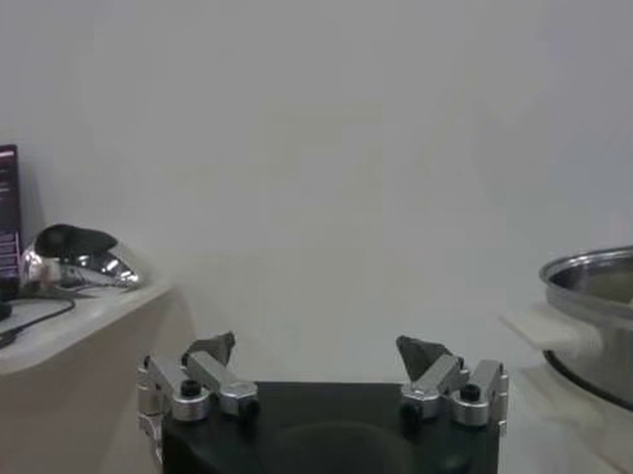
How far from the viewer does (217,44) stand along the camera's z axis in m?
0.684

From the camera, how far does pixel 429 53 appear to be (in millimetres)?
653

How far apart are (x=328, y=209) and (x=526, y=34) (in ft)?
1.290

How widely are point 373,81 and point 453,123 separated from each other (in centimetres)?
13.9

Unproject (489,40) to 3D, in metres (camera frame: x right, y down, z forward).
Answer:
(0.259, -0.295, 0.643)

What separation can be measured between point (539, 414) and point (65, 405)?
80.8 cm

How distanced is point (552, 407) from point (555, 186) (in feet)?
1.356

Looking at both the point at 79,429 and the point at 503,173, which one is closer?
the point at 503,173

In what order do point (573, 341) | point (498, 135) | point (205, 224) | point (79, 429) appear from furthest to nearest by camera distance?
point (79, 429), point (205, 224), point (498, 135), point (573, 341)

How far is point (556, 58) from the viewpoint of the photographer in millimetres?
635

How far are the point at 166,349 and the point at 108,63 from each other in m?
0.503

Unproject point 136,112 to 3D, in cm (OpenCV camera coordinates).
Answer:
(-30.7, -21.1, 70.7)

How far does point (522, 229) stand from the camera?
2.173 feet

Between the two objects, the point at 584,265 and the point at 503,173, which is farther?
the point at 503,173

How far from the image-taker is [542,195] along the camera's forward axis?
65.4 centimetres

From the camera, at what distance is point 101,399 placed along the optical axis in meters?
0.769

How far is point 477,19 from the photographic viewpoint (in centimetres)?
64.2

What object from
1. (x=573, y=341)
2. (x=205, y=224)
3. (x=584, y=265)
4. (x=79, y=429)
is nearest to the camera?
(x=573, y=341)

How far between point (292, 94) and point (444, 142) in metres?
0.251

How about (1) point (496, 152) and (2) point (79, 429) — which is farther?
(2) point (79, 429)

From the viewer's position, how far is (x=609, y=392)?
1.018 ft

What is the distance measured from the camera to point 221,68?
2.252ft

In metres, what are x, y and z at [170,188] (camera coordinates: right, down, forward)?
(-0.248, -0.082, 0.712)
